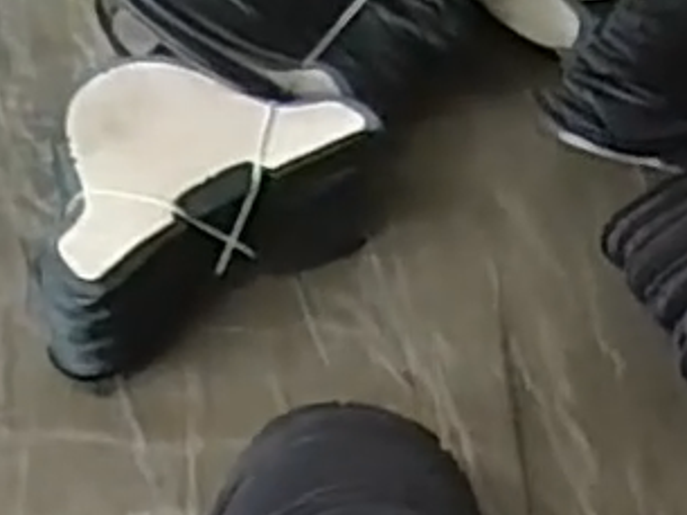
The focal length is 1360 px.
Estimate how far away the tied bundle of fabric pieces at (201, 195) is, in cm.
51.9
